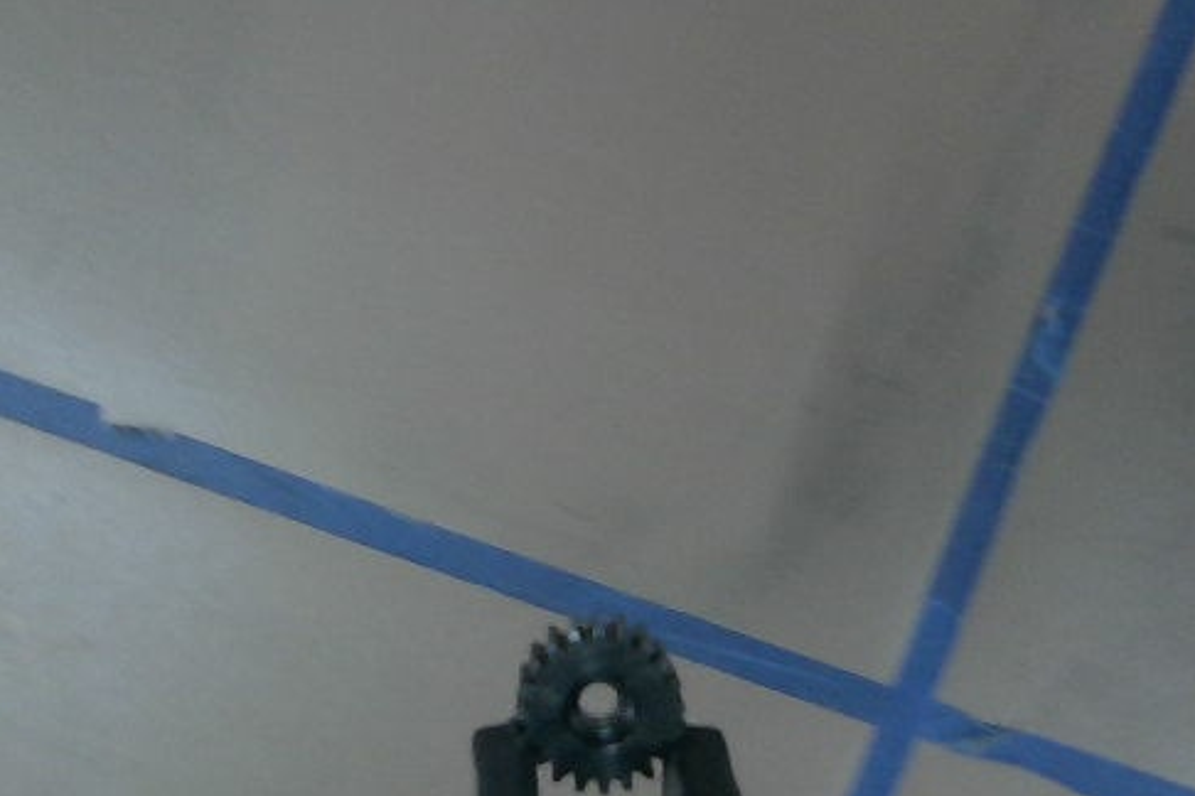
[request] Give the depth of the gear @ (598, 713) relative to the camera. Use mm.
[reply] Estimated at 154 mm.
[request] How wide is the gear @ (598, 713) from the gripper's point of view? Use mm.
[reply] About 22 mm, judging by the image.
